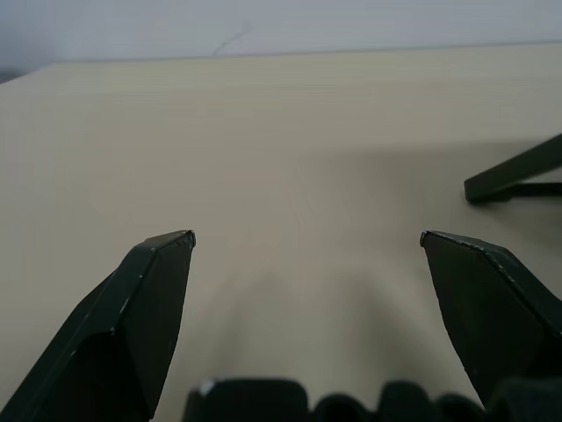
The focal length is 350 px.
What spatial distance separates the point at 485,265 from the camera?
0.239 feet

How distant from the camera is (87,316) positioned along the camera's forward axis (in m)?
0.060

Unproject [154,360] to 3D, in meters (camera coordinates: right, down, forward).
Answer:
(-0.026, 0.030, 0.071)

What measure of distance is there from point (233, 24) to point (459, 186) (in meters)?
0.404

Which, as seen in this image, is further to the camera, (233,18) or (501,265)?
(233,18)

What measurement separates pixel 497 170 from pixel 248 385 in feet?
0.541

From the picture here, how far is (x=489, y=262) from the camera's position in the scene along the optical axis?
0.072 m

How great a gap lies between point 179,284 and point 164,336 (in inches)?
0.57

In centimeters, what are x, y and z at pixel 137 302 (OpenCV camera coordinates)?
(-2.7, 1.7, 6.4)

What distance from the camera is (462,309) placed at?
0.265 feet

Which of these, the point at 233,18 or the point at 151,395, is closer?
the point at 151,395

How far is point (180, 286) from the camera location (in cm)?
8.8

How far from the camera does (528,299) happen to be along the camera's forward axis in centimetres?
6.3

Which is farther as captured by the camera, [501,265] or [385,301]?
[385,301]

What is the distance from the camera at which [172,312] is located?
0.081 m

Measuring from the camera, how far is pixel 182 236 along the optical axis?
0.308 feet

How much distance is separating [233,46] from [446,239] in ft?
1.595

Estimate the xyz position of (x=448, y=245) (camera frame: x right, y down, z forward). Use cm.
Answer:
(4.3, 0.8, 8.8)

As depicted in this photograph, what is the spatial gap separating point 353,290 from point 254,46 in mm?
447

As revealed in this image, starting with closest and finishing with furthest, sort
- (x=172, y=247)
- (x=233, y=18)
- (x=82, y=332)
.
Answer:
(x=82, y=332)
(x=172, y=247)
(x=233, y=18)

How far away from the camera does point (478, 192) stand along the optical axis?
0.590 feet

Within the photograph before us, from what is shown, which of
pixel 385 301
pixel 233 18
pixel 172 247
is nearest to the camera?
pixel 172 247
